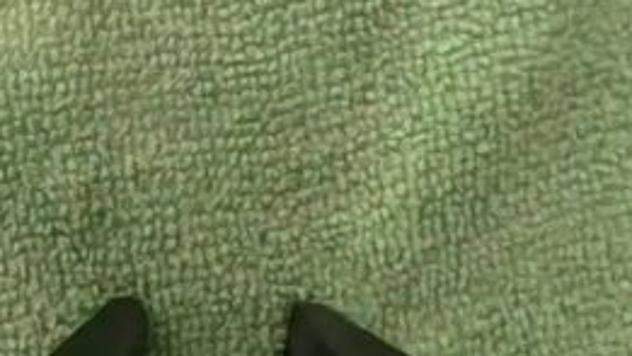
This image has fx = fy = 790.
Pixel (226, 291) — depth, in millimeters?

108 millimeters

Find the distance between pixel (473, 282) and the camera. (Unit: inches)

4.6 inches

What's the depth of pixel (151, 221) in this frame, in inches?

4.2 inches

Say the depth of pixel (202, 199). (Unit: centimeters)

10.8 centimeters

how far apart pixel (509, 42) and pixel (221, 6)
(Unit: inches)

1.6 inches

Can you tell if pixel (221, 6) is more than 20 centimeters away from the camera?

no

